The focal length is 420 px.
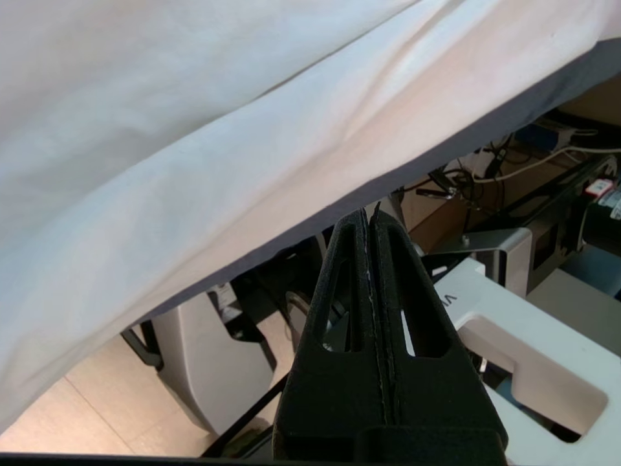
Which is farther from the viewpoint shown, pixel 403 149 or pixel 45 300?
pixel 403 149

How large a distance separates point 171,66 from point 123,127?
30 mm

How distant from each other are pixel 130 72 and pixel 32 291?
8.6cm

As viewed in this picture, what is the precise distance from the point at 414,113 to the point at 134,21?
0.515ft

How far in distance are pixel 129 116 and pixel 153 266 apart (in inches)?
2.34

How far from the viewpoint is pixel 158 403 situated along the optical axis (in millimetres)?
1068

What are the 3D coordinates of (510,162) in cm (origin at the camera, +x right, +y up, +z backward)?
(67.6, 24.0, -140.2)

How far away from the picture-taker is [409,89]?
0.236 meters

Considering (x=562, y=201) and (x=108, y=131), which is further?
(x=562, y=201)

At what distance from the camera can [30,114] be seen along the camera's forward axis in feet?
0.508

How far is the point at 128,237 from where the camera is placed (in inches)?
5.97

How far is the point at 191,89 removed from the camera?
174mm

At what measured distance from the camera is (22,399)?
0.530ft

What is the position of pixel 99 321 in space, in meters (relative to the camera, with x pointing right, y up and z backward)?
(-0.075, -0.031, -0.154)

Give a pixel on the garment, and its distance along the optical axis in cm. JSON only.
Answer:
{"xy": [174, 129], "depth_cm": 17.4}

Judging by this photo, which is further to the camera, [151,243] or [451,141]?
[451,141]

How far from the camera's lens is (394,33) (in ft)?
0.673

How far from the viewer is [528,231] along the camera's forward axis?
509 millimetres
